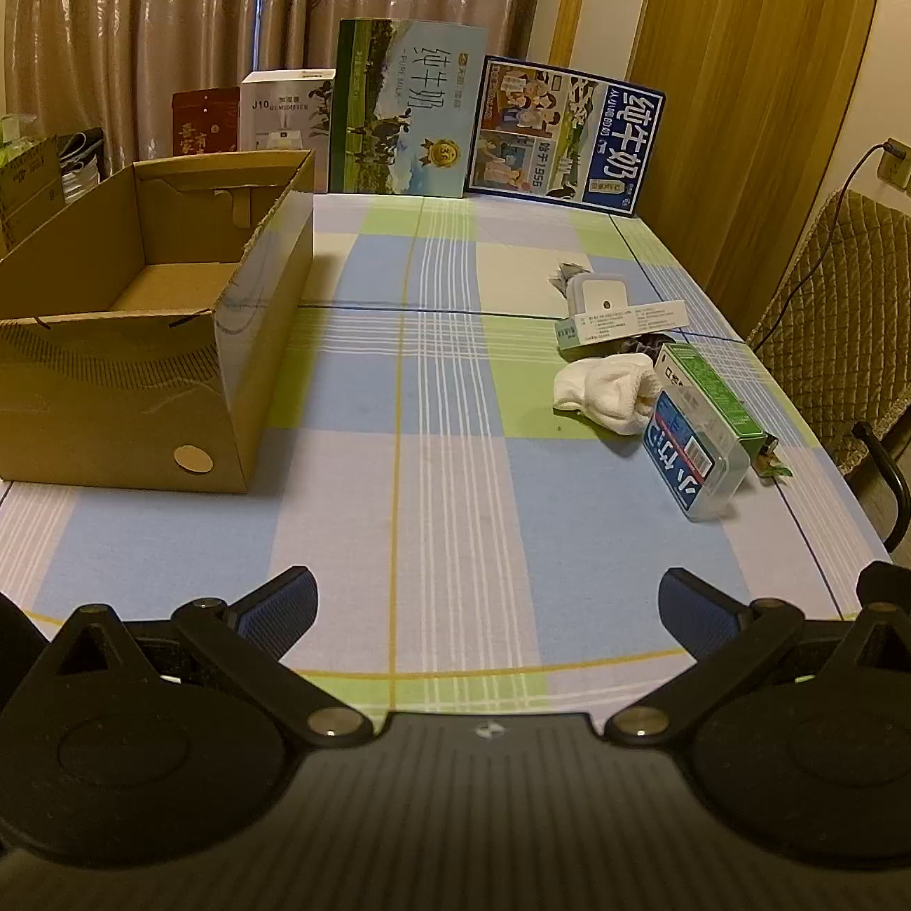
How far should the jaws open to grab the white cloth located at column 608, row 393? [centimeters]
Approximately 7.7 centimeters.

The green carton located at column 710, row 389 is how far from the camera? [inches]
13.2 inches or so.

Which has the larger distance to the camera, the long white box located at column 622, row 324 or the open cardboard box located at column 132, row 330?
The long white box, I'd say.

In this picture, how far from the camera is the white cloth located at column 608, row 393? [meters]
That's 0.368 meters.

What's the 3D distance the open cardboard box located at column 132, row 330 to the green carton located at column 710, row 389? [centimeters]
Roughly 34.9 centimeters in a straight line.

